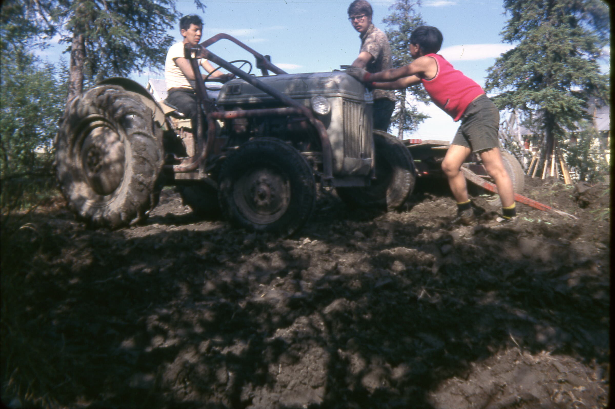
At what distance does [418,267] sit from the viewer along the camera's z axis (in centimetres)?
313

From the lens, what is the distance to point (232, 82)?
493 centimetres

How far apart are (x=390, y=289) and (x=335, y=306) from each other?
0.43 meters

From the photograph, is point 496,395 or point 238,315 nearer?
point 496,395

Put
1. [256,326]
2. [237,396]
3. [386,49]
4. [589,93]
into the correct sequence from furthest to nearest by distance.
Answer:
1. [589,93]
2. [386,49]
3. [256,326]
4. [237,396]

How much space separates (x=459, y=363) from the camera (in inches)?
83.1

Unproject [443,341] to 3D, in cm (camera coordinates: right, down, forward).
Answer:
(69, 69, 228)

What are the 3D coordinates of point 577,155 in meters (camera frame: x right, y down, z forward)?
(6.04, -1.11, 10.08)

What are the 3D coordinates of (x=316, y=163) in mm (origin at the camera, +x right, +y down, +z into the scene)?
(91, -406, 4438)

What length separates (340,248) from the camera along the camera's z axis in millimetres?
3756

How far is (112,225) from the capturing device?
4105mm

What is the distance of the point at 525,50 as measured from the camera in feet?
38.5

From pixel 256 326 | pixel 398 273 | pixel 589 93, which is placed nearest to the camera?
pixel 256 326

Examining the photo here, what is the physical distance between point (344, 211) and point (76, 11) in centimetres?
728

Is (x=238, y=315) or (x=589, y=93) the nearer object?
(x=238, y=315)

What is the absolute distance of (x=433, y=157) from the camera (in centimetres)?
561

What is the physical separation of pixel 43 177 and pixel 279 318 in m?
1.42

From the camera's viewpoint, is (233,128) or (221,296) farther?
(233,128)

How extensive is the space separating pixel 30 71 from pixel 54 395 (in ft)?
5.36

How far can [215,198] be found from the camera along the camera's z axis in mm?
5324

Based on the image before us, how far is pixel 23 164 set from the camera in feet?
7.06

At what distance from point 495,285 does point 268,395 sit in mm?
1645

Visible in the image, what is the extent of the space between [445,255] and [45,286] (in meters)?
2.64
